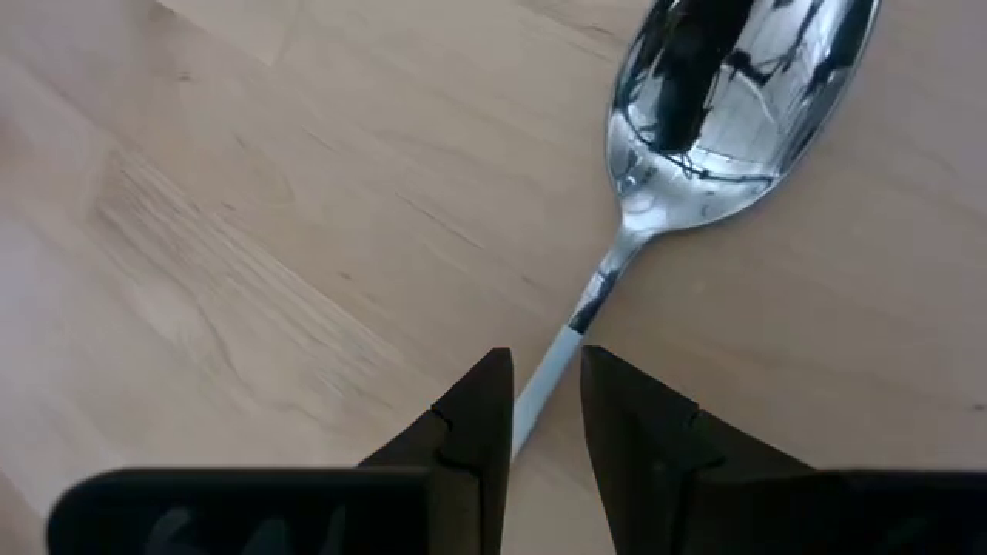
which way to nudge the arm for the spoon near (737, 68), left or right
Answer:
right
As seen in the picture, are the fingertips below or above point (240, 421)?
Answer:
above
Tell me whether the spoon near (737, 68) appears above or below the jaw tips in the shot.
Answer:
above
